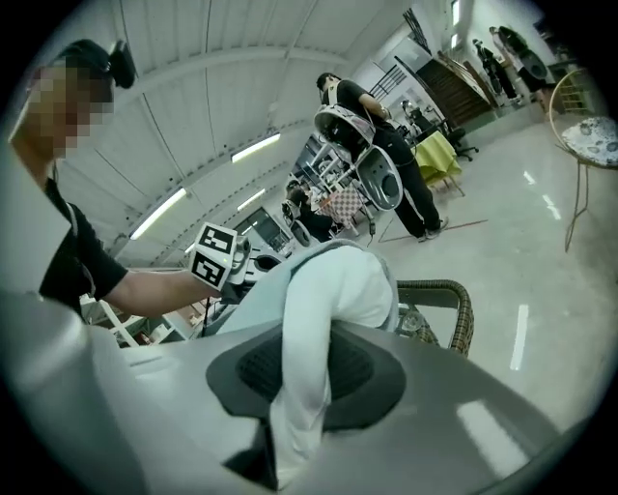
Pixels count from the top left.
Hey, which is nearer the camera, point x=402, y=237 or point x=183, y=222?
point x=402, y=237

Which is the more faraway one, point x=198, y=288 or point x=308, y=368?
point x=198, y=288

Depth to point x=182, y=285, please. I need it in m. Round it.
0.2

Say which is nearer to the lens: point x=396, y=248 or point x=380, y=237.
point x=396, y=248

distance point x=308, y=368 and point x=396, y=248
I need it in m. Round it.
1.7

